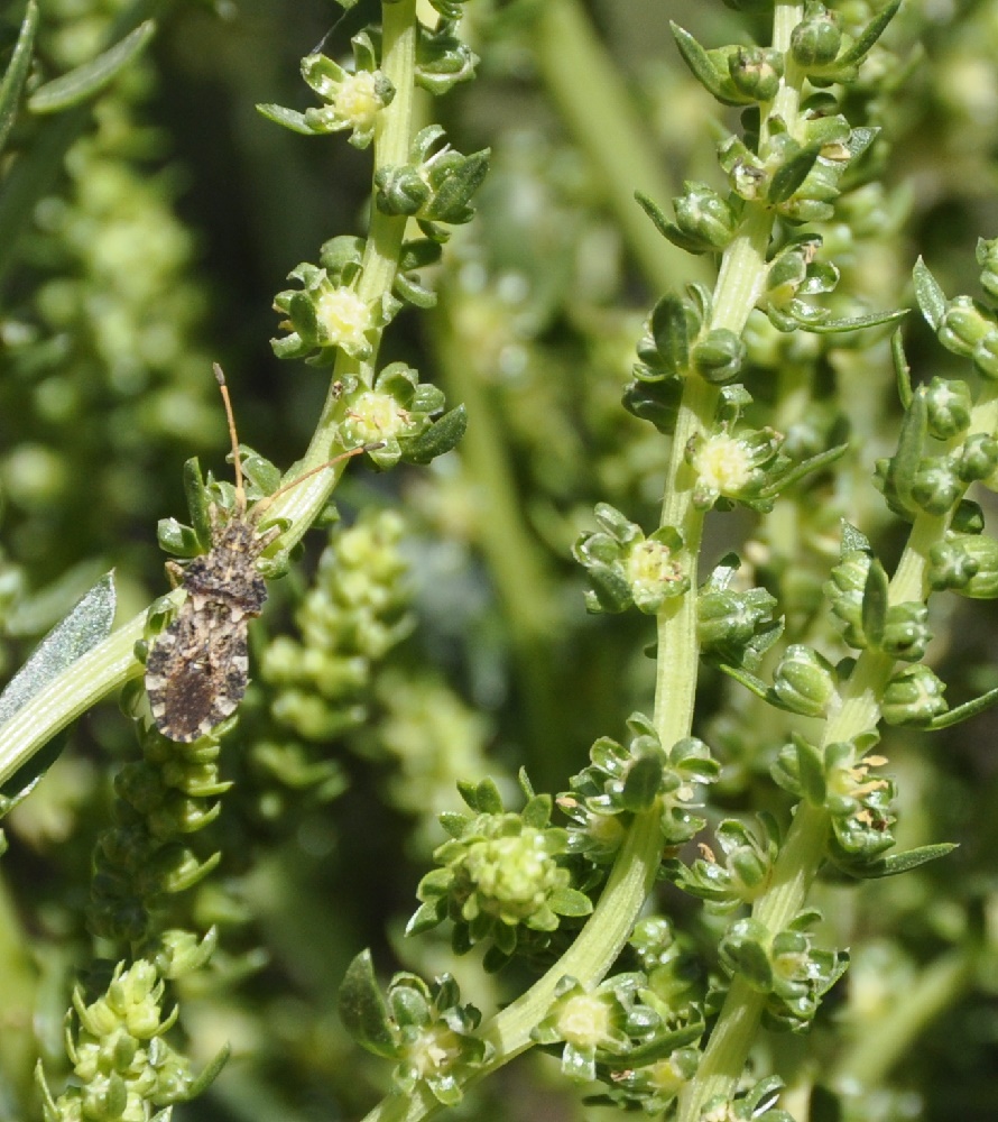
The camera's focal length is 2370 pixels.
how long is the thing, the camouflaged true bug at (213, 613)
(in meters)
Around 0.013 m.
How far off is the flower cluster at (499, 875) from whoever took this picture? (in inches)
Around 2.8 in.
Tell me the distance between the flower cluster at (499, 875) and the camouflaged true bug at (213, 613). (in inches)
Around 0.8 in.
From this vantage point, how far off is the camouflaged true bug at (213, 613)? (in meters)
Around 0.087 m.
